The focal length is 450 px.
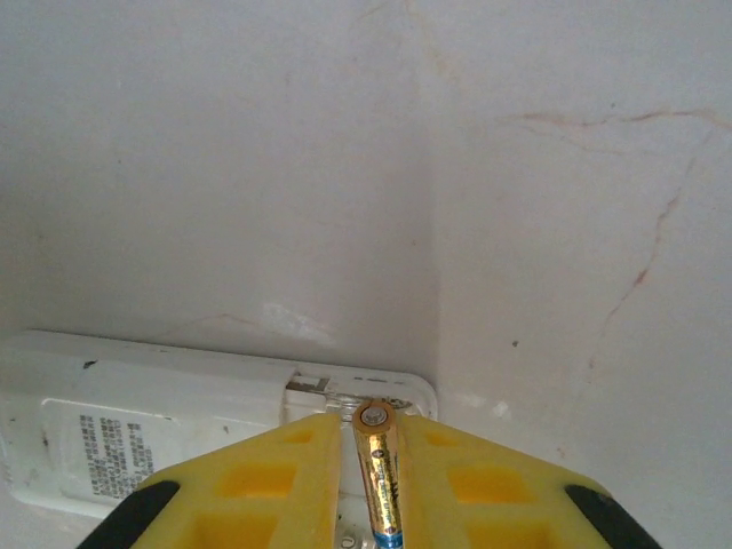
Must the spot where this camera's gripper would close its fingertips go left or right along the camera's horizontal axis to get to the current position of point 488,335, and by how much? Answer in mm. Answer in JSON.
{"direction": "right", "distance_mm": 29}

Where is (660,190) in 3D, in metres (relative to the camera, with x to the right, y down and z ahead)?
(0.063, -0.018, 0.094)

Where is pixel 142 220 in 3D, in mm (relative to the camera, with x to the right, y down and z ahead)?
(-59, -14, 119)

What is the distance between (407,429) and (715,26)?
96mm

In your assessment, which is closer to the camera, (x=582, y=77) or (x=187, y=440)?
(x=582, y=77)

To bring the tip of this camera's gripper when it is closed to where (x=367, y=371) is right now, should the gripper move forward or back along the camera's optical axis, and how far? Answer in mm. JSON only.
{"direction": "forward", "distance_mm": 22}

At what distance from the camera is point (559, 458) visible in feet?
0.369

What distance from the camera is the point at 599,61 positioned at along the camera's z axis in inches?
3.56

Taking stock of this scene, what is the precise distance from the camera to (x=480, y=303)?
107 millimetres

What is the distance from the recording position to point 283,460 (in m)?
0.071

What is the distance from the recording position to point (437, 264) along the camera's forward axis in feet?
0.350

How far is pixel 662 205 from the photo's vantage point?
0.095 meters

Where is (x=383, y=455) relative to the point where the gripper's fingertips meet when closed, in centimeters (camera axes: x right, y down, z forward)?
(0.3, 0.6, 0.3)

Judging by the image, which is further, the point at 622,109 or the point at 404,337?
the point at 404,337

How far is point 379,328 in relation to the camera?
0.113 m

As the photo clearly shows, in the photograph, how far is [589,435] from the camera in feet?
0.360

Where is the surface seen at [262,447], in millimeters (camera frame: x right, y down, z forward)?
(-17, 29, 74)

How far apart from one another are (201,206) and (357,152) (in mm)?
43

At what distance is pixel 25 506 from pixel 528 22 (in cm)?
21.0

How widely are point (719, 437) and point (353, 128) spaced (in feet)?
0.365

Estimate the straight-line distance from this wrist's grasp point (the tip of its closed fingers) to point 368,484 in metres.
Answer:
0.015

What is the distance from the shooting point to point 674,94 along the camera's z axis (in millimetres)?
89

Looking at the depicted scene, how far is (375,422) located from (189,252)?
65mm

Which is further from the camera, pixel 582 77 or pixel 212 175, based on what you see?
pixel 212 175

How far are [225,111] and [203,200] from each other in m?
0.023
